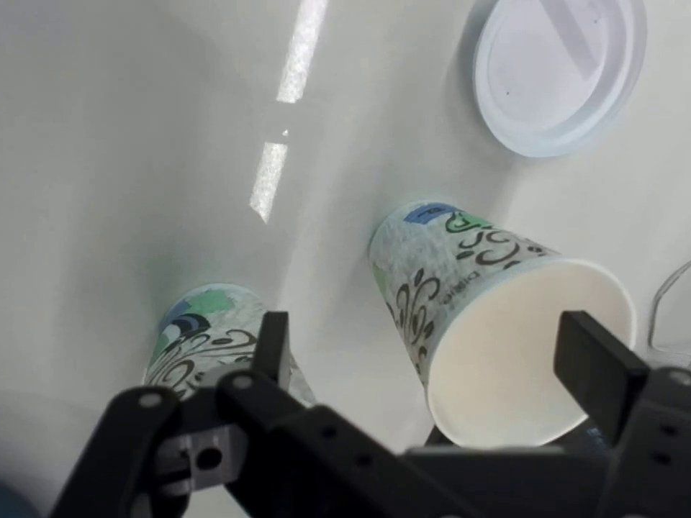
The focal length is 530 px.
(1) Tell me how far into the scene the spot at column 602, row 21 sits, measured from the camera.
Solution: 27.2 cm
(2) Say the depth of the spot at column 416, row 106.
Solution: 26.7 cm
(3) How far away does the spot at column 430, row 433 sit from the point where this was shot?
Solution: 37.4 cm
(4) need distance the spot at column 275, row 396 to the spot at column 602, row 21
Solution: 26.4 cm
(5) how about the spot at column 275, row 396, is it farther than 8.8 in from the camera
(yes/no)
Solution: no
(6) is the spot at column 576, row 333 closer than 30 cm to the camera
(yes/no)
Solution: yes
